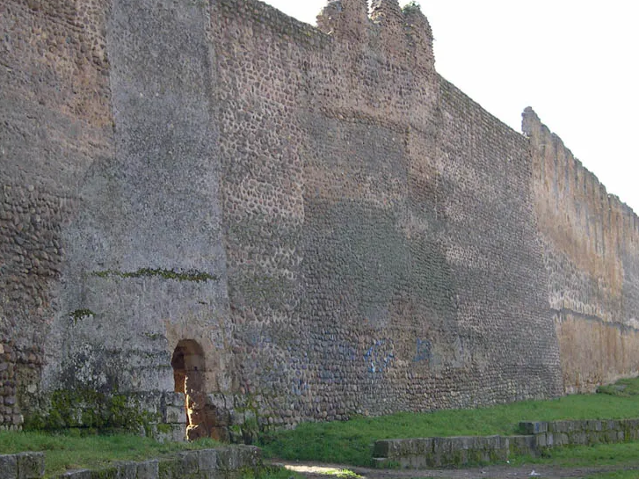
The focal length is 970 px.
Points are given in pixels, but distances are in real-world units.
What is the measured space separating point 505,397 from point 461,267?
3.22 metres

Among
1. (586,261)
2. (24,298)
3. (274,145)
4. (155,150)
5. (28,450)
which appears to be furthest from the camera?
(586,261)

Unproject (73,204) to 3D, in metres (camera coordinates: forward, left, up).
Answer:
(11.32, 2.89, 0.41)

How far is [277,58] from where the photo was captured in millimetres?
15343

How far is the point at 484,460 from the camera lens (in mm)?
13349

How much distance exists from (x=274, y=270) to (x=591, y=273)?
1816 cm

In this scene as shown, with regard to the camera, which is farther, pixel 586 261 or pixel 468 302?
pixel 586 261

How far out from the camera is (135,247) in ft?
39.7

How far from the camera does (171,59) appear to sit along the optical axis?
1320 cm

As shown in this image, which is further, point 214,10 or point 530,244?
point 530,244

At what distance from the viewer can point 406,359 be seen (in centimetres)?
1730

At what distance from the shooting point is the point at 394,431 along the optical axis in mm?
13947

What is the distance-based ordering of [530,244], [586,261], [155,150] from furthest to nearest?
1. [586,261]
2. [530,244]
3. [155,150]

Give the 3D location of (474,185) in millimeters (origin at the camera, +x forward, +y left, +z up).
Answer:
(21298, -3360, 1184)

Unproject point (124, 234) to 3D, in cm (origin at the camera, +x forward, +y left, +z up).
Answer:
(1196, 242, 7)

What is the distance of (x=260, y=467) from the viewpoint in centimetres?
1056

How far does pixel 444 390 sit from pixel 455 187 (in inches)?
172

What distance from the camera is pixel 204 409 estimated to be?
1285 centimetres

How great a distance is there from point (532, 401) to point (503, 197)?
4.70 meters

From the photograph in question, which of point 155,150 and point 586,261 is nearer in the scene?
point 155,150

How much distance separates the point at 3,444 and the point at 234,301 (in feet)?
17.8

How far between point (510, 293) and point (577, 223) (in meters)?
7.68

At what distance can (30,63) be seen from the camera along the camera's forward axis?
1102 centimetres
